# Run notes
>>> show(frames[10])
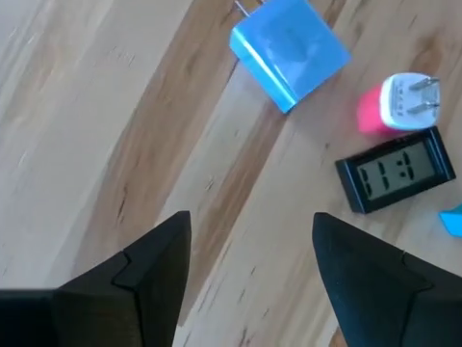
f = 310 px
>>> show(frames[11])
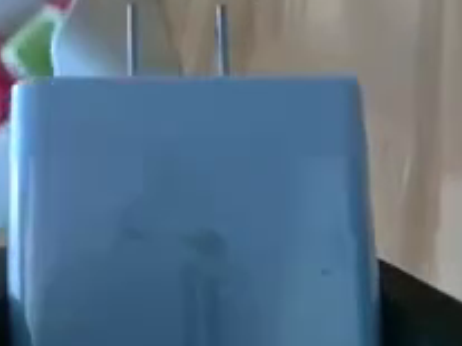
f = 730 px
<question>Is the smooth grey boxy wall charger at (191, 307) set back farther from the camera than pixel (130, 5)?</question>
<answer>no</answer>
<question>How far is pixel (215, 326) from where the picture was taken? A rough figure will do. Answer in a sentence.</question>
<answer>In this image, the depth of pixel (215, 326) is roughly 84 millimetres.</answer>
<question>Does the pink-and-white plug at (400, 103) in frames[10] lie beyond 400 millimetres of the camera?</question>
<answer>no</answer>
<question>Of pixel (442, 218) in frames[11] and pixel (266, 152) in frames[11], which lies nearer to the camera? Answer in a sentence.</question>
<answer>Between pixel (442, 218) in frames[11] and pixel (266, 152) in frames[11], the lens is nearest to pixel (266, 152) in frames[11].</answer>
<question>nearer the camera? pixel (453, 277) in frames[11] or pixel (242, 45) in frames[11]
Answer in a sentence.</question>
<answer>Of pixel (453, 277) in frames[11] and pixel (242, 45) in frames[11], the shallower in depth is pixel (453, 277) in frames[11].</answer>
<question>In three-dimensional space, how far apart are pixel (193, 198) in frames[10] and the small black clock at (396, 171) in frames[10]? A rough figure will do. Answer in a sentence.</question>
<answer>The real-world distance between pixel (193, 198) in frames[10] and the small black clock at (396, 171) in frames[10] is approximately 125 millimetres.</answer>
